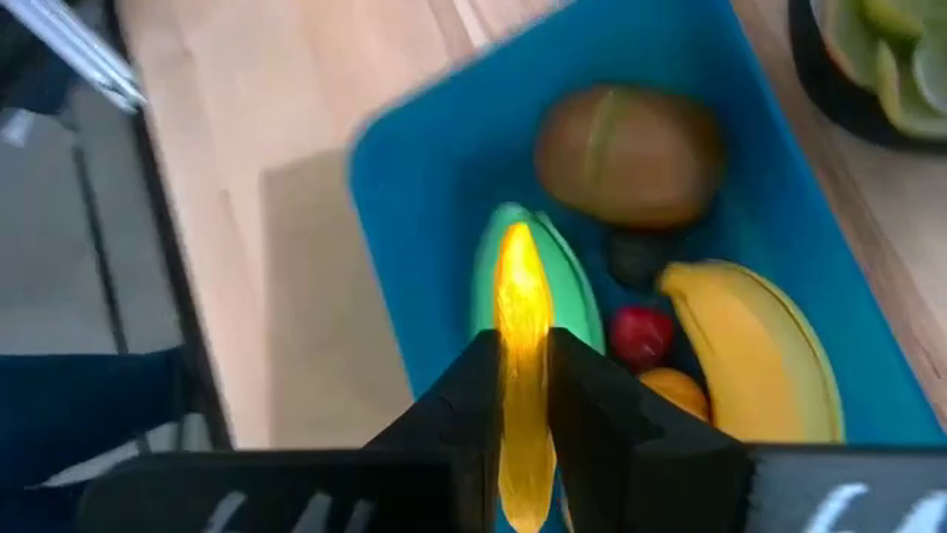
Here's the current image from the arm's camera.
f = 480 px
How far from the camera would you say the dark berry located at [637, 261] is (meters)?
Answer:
0.171 m.
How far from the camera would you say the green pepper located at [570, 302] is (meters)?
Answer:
0.167 m.
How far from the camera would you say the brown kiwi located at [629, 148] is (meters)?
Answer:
0.146 m.
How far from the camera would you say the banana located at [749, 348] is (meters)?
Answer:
0.147 m.
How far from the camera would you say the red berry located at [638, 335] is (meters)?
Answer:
0.169 m.
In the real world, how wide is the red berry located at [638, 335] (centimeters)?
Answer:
2.2 cm.
